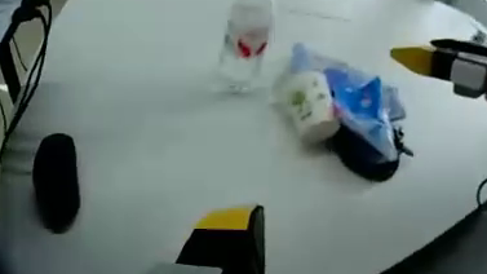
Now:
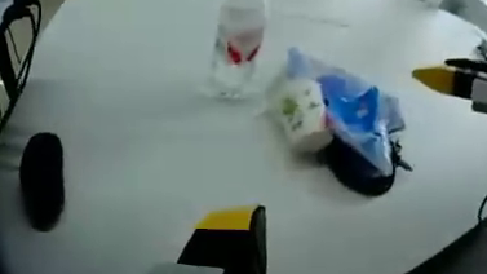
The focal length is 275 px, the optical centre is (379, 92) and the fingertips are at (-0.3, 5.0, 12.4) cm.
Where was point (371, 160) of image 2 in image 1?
[377, 146]
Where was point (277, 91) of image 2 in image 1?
[284, 84]
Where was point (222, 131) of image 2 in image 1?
[233, 123]
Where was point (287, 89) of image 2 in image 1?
[295, 82]
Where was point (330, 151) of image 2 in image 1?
[337, 139]
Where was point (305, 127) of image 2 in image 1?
[314, 117]
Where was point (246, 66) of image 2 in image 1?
[253, 61]
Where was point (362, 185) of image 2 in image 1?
[368, 171]
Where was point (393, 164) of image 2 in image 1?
[397, 150]
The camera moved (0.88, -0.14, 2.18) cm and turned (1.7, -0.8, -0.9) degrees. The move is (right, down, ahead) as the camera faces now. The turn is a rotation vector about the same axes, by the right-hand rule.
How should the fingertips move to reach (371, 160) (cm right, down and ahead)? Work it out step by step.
In image 1: (377, 146)
Lens distortion: small
Corrected for the turn = (377, 146) rotated by (-1.7, 0.8, 0.9) degrees = (380, 155)
Shift in x = 380 - 371 = 9 px, too small to triangulate
Depth by eye ≈ 33.1 cm
Right of the camera = (x - centre x) × depth / focal length = (371 - 379) × 33.1 / 275 = -1.0 cm
Down from the camera = (y - centre y) × depth / focal length = (160 - 92) × 33.1 / 275 = 8.2 cm
From the fingertips = (right, down, depth) - fingertips = (-1.0, 8.2, 33.1) - (-0.3, 5.0, 12.4) = (-0.7, 3.2, 20.7) cm
Would closing now pinch that exact spot? no
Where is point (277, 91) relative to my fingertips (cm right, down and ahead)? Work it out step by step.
In image 1: (284, 84)
Lens distortion: too large to triangulate
Depth by eye ≈ 34.1 cm
Right of the camera ≈ -13.3 cm
Down from the camera ≈ -0.2 cm
From the fingertips = (right, down, depth) - fingertips = (-13.3, -0.2, 34.1) - (-0.3, 5.0, 12.4) = (-13.0, -5.2, 21.7) cm
Would closing now pinch that exact spot? no
